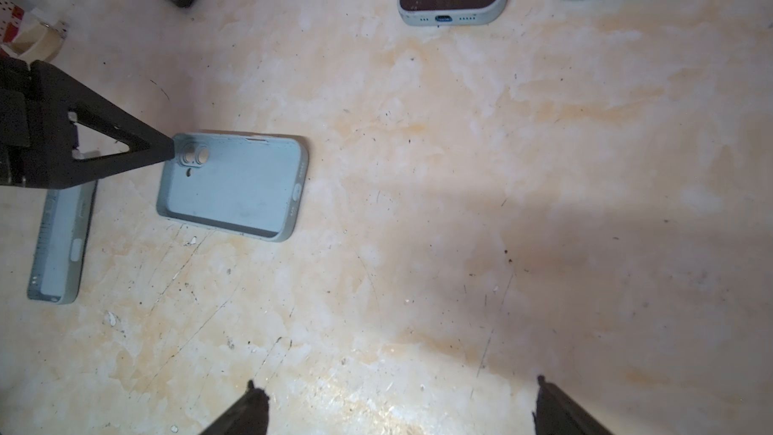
Are the gripper fingertips closer than 17 inches to the phone located at (422, 16)?
Options: No | Yes
=> Yes
